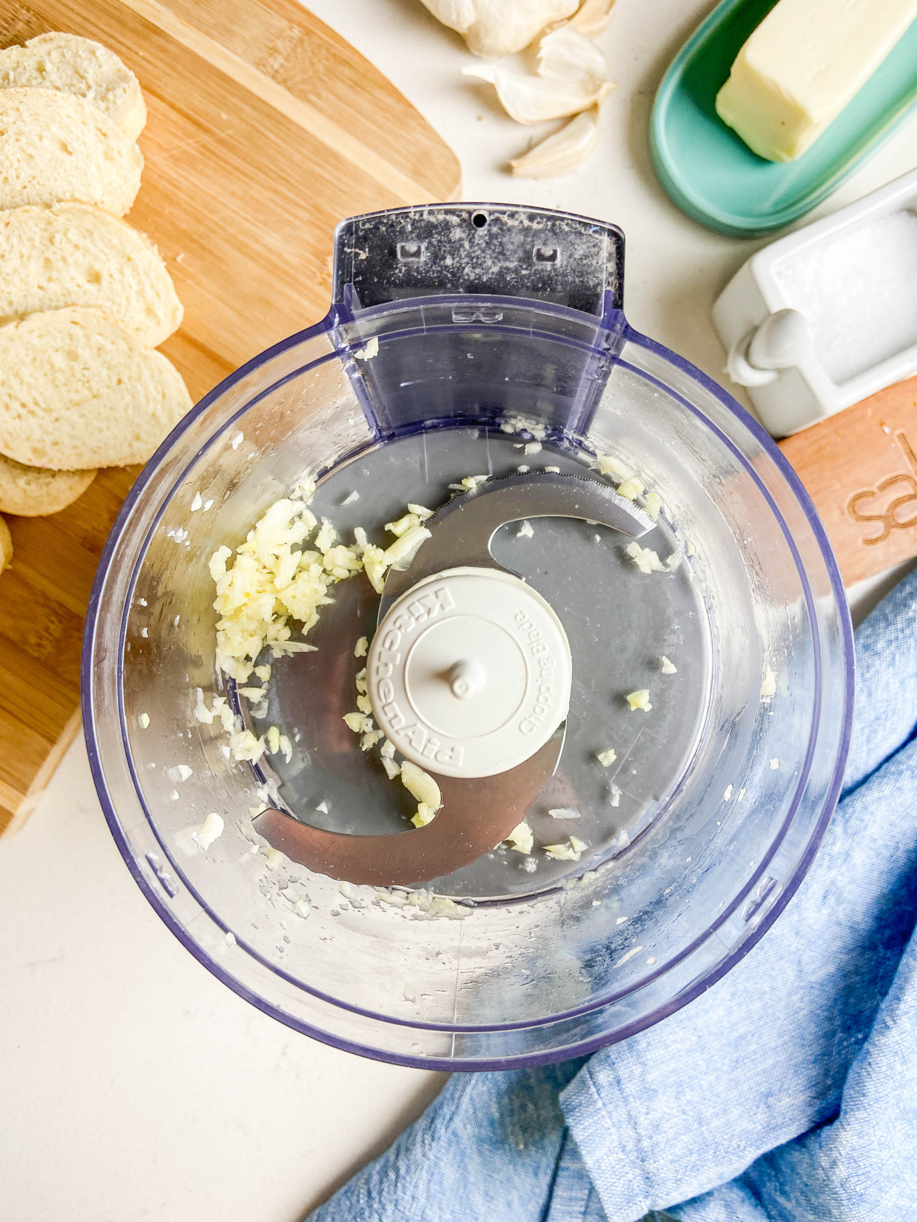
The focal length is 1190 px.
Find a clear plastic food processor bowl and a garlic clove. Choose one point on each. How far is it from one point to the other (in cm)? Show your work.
Clear plastic food processor bowl: at (682, 766), depth ≈ 30.5 cm
Garlic clove: at (539, 94), depth ≈ 32.1 cm
Gap across the image ≈ 18.3 cm
Depth gap = 32.1 - 30.5 = 1.6 cm
Straight-line distance = √(gap across the image² + depth gap²) = √(18.3² + 1.6²) = 18.4 cm
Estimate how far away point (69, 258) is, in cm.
30.5
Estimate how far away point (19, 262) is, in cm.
30.4
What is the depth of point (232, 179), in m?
0.31
